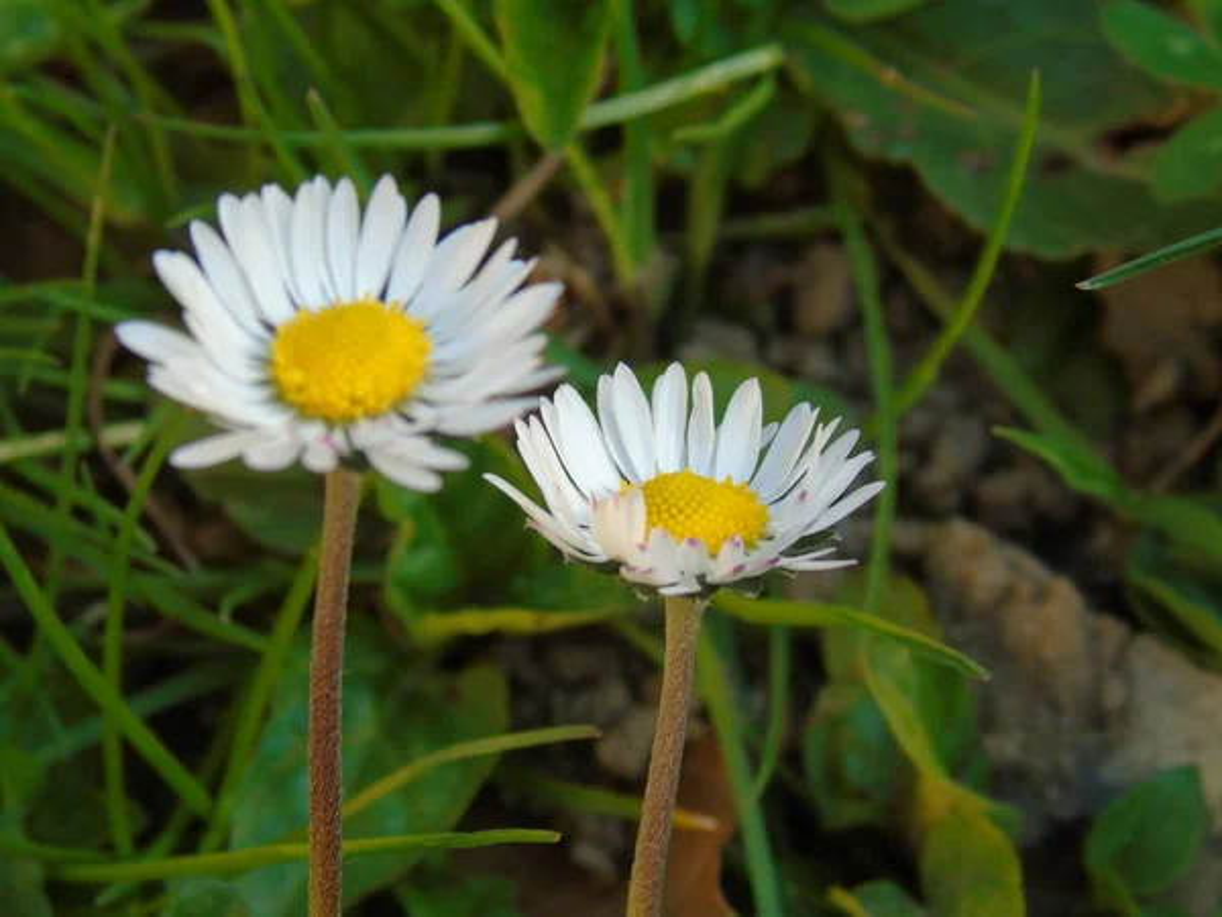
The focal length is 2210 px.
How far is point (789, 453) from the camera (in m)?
0.122
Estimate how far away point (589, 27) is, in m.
0.157
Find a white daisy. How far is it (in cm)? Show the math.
Location: (345, 331)
Edges: (121, 327), (540, 339)
Apparent size = sqrt((540 - 121)^2 + (339 - 327)^2) = 419 px
True size ≈ 2.2 cm
Depth = focal length * true size / apparent size = 2210 * 2.2 / 419 = 11.6 cm
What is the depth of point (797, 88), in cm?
17.5
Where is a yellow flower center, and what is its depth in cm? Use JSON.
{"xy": [349, 359], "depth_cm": 11.5}
